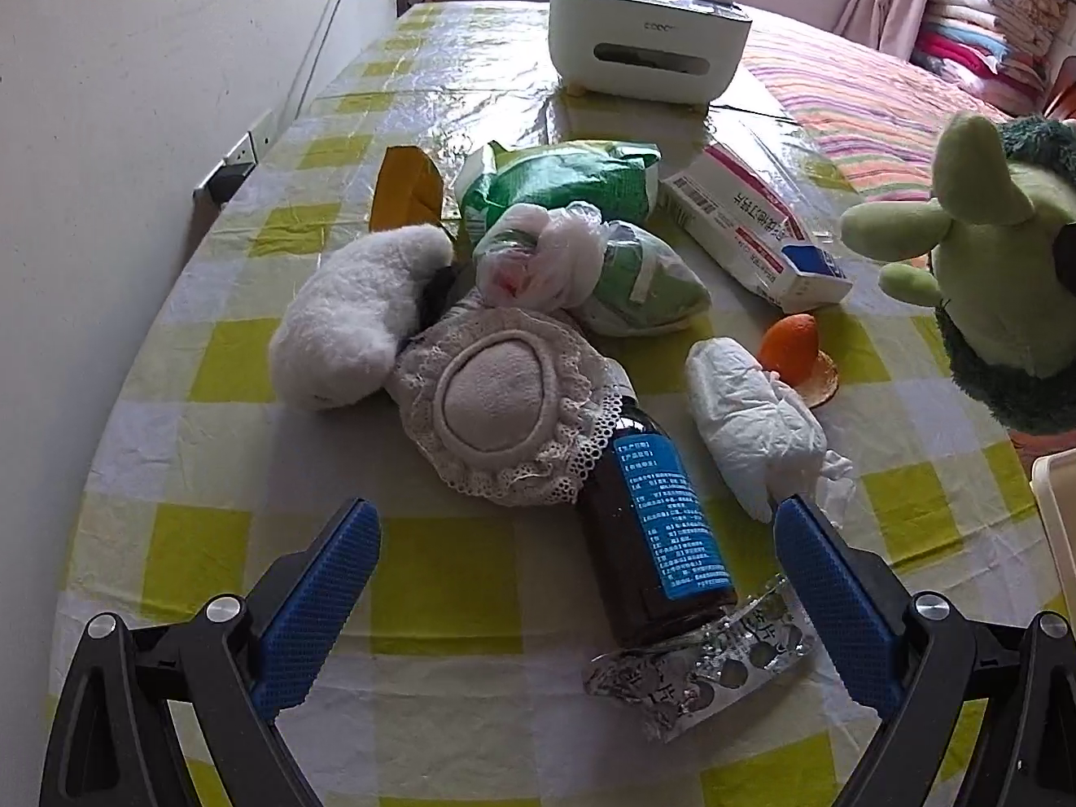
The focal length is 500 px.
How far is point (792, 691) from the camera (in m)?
0.153
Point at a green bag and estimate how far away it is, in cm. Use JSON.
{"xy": [615, 177], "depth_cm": 25.6}
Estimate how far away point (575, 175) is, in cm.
25.5
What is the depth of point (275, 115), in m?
0.677
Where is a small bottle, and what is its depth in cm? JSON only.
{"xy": [661, 573], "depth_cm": 13.9}
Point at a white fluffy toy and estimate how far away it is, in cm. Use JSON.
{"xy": [335, 345], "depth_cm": 16.4}
